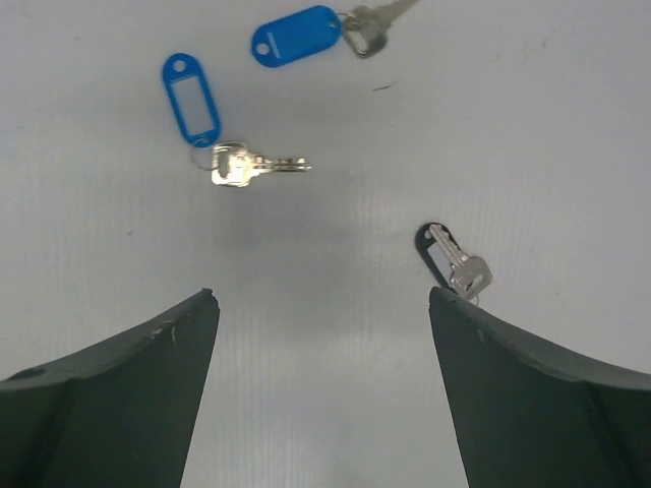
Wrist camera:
(1) If the arm picks up the blue tag @ (x=297, y=36) and sets it down on the small silver key @ (x=471, y=277), is its sideways motion in the image rightward?
Solution: yes
(2) Is it untrue that the small silver key @ (x=471, y=277) is not left of the blue tag @ (x=297, y=36)?
Solution: no
